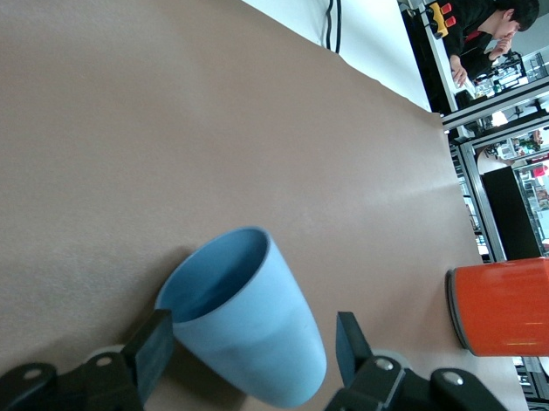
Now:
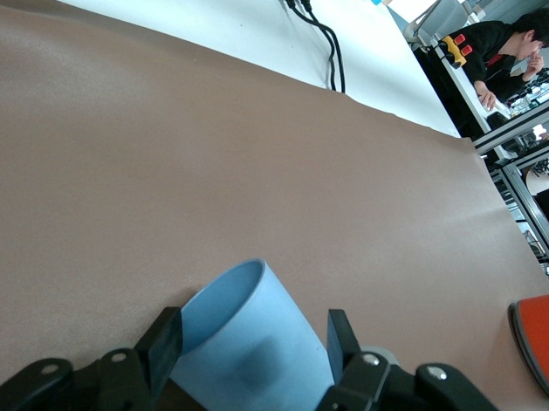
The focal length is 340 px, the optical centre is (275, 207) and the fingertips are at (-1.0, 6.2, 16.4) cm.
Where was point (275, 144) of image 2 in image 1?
[272, 100]
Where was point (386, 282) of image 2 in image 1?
[355, 244]
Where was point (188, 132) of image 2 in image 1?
[193, 78]
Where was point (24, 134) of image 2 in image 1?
[34, 63]
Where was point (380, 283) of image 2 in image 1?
[351, 245]
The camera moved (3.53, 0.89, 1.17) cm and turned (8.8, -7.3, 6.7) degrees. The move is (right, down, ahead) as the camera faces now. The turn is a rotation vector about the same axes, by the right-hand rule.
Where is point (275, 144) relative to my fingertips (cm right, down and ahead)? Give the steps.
Same point in image 1: (272, 100)
Lens distortion: small
Corrected for the turn = (272, 100) rotated by (-8.8, 7.3, -6.7) degrees = (306, 153)
Parallax in x = 306 - 275 = 31 px
Pixels from centre = 306 - 275 = 31 px
Depth = (focal length * move right - pixels from centre * move ahead) / parallax = (340 * 3.53 - 31 * 1.17) / 31 = (1200.2 - 36.27) / 31 = 1163.93 / 31 = 37.5 cm
Right of the camera = (x - centre x) * depth / focal length = (275 - 275) * 37.5 / 340 = 0.0 cm
Down from the camera = (y - centre y) * depth / focal length = (144 - 207) * 37.5 / 340 = -6.9 cm
From the fingertips = (right, down, depth) - fingertips = (0.0, -6.9, 37.5) - (-1.0, 6.2, 16.4) = (1.0, -13.1, 21.1) cm
Would the fingertips close on that exact spot? no
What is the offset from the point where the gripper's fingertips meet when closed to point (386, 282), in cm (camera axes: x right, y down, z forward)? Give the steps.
Same point in image 1: (355, 244)
Lens distortion: small
Corrected for the turn = (355, 244) rotated by (-8.8, 7.3, -6.7) degrees = (413, 288)
Parallax in x = 413 - 386 = 27 px
Pixels from centre = 413 - 275 = 138 px
Depth = (focal length * move right - pixels from centre * move ahead) / parallax = (340 * 3.53 - 138 * 1.17) / 27 = (1200.2 - 161.46) / 27 = 1038.74 / 27 = 38.5 cm
Right of the camera = (x - centre x) * depth / focal length = (386 - 275) * 38.5 / 340 = 12.6 cm
Down from the camera = (y - centre y) * depth / focal length = (282 - 207) * 38.5 / 340 = 8.5 cm
From the fingertips = (right, down, depth) - fingertips = (12.6, 8.5, 38.5) - (-1.0, 6.2, 16.4) = (13.6, 2.3, 22.1) cm
Would the fingertips close on that exact spot? no
